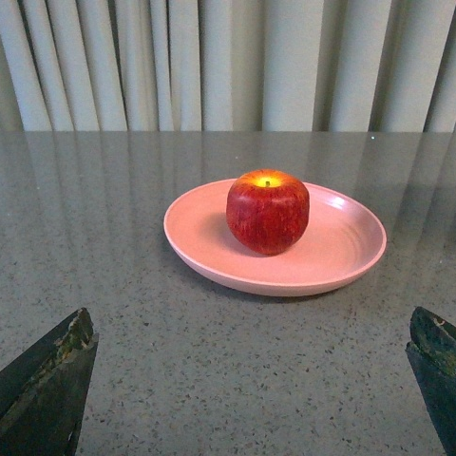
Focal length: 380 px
> Determine which is closer to the fingertips between the apple and the plate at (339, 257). Format: JSON
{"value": "apple"}
